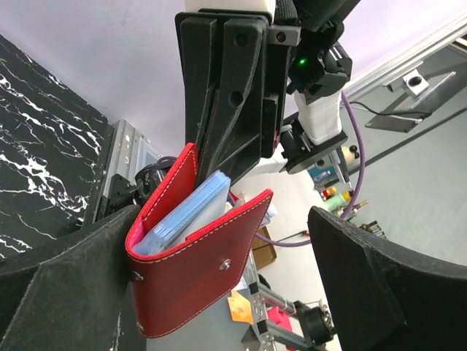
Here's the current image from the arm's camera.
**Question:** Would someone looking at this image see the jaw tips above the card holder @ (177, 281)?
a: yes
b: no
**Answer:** a

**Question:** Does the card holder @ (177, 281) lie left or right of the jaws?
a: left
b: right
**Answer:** a

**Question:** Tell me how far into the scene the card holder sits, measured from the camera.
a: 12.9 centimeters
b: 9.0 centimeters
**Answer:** a

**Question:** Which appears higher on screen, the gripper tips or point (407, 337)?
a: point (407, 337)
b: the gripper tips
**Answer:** b

